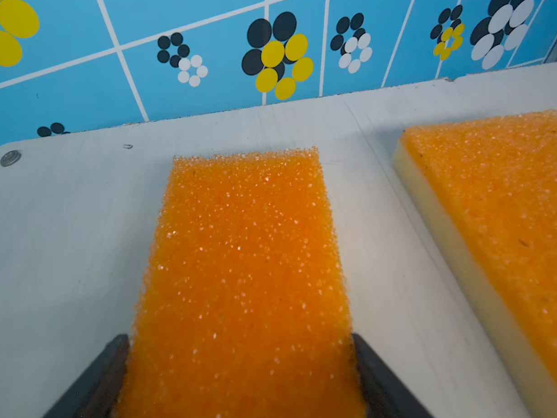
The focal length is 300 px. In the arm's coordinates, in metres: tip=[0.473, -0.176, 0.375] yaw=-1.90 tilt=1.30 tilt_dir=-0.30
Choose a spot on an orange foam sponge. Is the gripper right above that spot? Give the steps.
Orange foam sponge: at (544, 204)
Spot straight below the gripper: (237, 367)
Error right in the image ≈ 0.113 m
Error up in the image ≈ 0.037 m
Image right, in the arm's axes = (cos(yaw), sin(yaw)) = (cos(-1.90), sin(-1.90)) = (-0.323, -0.946)
Image up, in the arm's axes = (-sin(yaw), cos(yaw)) = (0.946, -0.323)
Move = error right · image right + error up · image up = 0.113 · (-0.323, -0.946) + 0.037 · (0.946, -0.323) = (-0.001, -0.119) m
Goal = tip + move = (0.473, -0.176) + (-0.001, -0.119) = (0.472, -0.295) m
Distance to move = √((-0.001)² + (-0.119)²) = 0.119 m
Lined up (within 0.02 m)? 0.119 ≥ 0.02, so no
